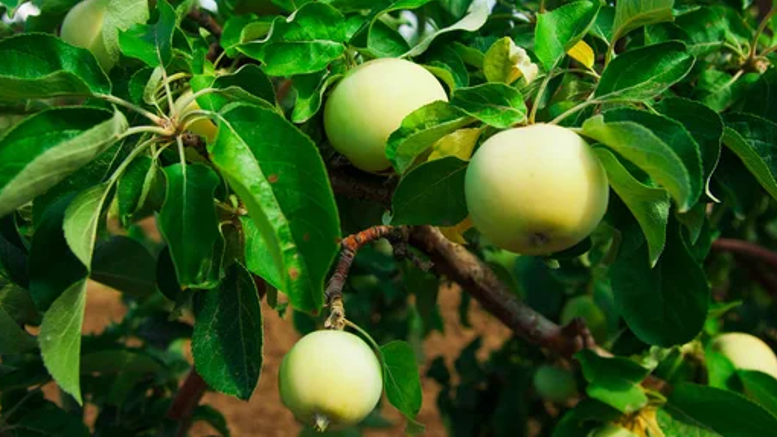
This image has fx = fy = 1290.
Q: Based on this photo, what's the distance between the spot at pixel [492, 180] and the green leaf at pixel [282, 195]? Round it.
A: 10 cm
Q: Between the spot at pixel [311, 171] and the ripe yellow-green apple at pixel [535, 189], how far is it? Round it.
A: 11 cm
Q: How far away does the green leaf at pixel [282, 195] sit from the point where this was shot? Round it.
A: 61 cm
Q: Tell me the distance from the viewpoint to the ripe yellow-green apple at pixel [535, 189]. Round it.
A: 62 cm
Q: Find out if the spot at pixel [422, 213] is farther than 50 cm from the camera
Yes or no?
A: yes
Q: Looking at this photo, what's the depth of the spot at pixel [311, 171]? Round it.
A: 61 cm
